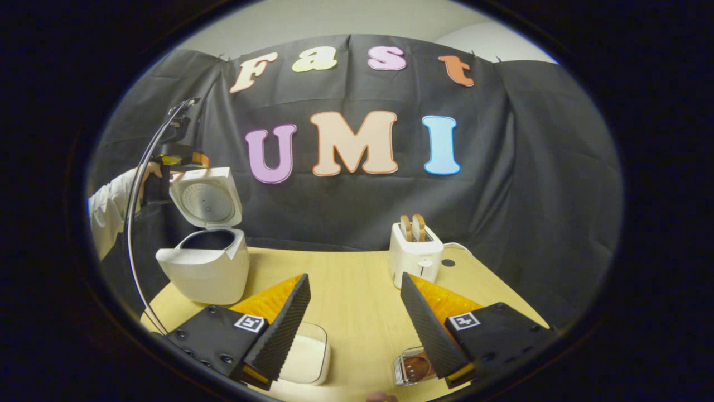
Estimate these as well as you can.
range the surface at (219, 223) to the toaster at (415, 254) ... 62 centimeters
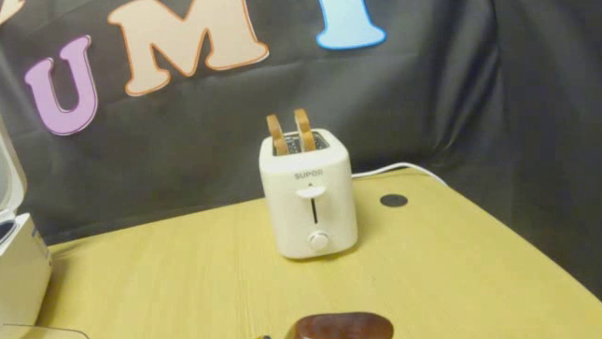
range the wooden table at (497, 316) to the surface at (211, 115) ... 72 centimeters
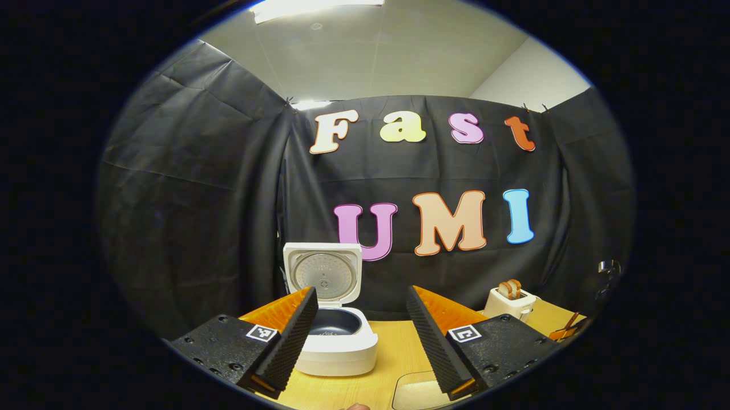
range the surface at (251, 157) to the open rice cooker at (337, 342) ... 84 centimeters
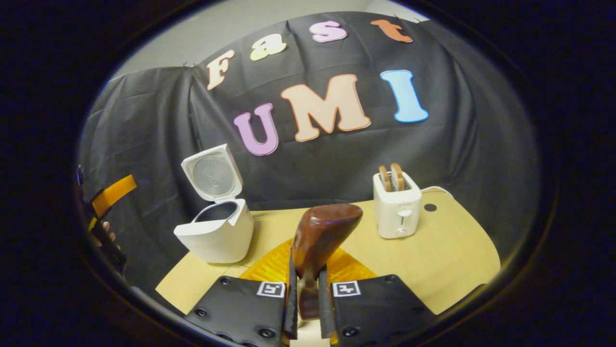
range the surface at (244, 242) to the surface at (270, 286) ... 45 centimeters
